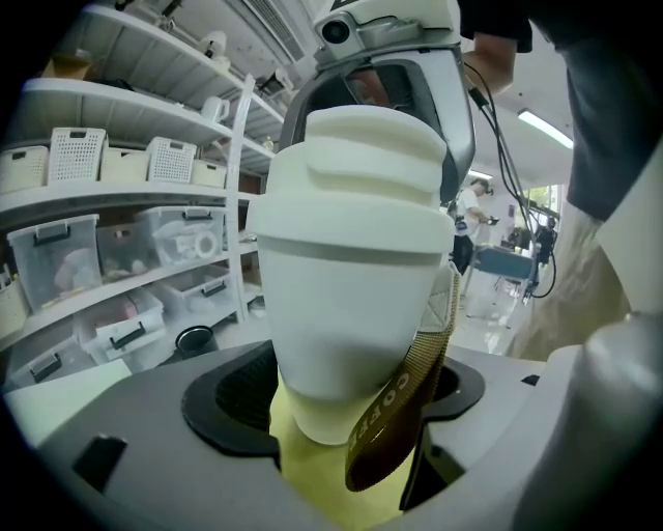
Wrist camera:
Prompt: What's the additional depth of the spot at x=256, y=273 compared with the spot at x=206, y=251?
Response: 0.82 meters.

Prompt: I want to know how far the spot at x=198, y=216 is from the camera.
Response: 0.64 meters.

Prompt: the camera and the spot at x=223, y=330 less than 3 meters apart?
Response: Yes.

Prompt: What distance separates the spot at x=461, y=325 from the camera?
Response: 1.34 meters.

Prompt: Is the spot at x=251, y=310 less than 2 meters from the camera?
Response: Yes.

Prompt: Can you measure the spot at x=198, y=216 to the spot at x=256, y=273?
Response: 1.03 meters.

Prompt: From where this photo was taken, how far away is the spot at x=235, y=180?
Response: 0.93 meters.

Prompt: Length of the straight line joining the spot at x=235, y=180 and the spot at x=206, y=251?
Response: 0.55 meters.

